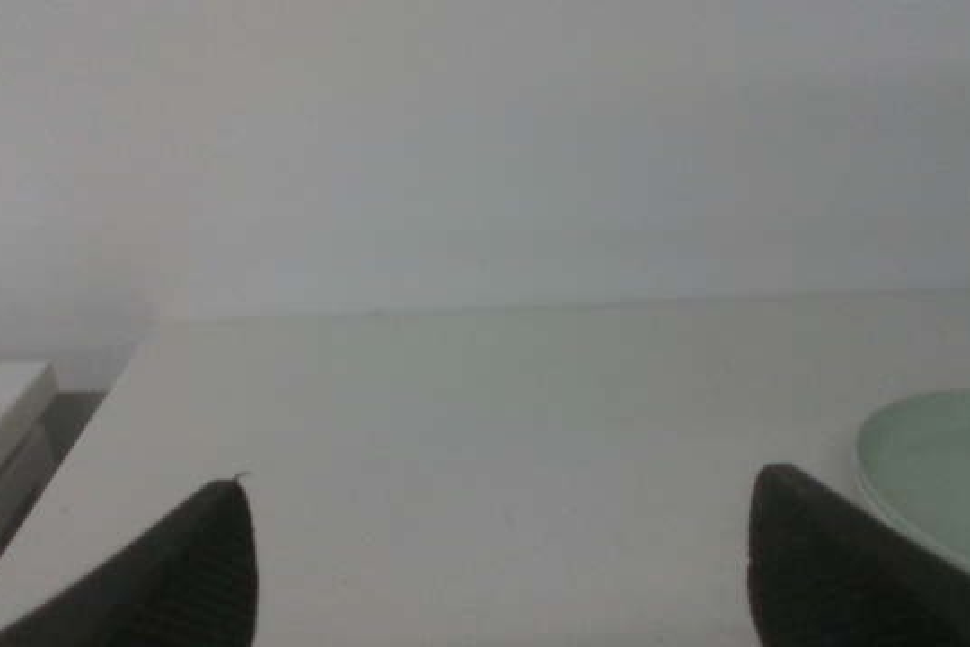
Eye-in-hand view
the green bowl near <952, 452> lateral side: right
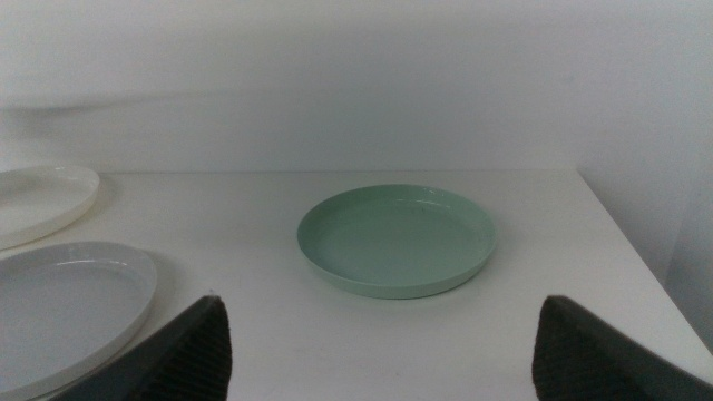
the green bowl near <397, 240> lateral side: right
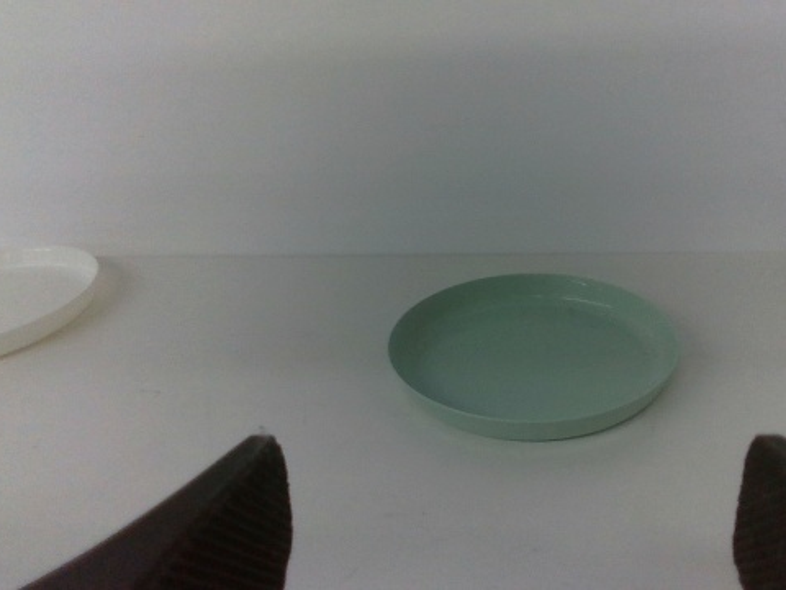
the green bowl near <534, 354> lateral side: right
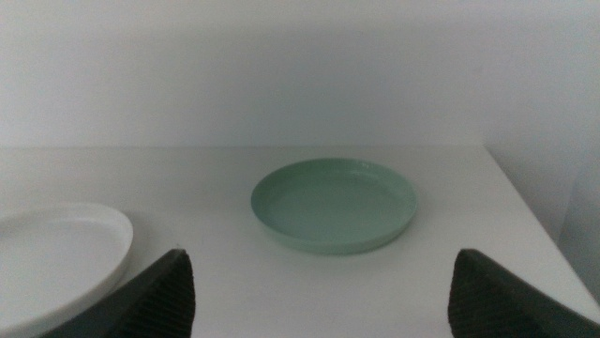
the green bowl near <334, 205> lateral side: right
